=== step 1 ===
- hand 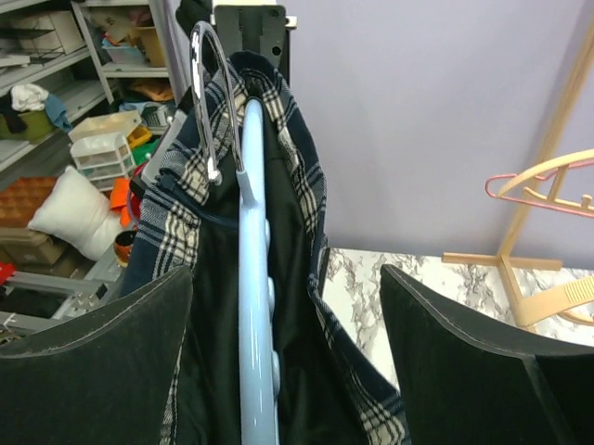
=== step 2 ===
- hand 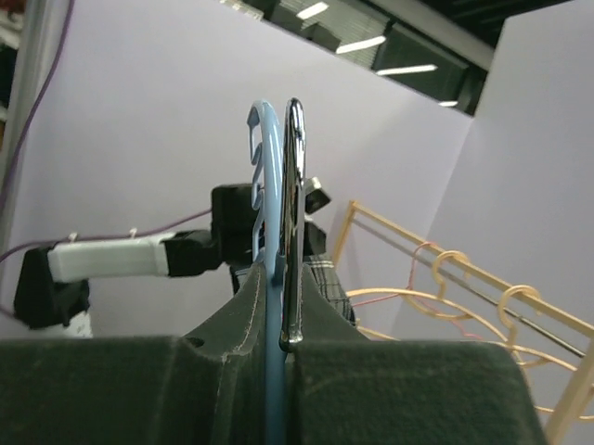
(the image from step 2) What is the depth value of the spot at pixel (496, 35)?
The spot at pixel (496, 35) sits about 3.20 m away.
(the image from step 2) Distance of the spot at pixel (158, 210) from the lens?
Approximately 0.82 m.
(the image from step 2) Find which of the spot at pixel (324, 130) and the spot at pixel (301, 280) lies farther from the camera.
The spot at pixel (324, 130) sits farther back.
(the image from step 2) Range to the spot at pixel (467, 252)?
Depth: 0.97 m.
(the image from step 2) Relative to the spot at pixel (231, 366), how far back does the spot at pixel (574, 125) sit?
Something like 0.73 m.
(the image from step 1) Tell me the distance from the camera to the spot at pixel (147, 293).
That's 0.11 m.
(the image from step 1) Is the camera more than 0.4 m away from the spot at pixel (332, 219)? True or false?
True.
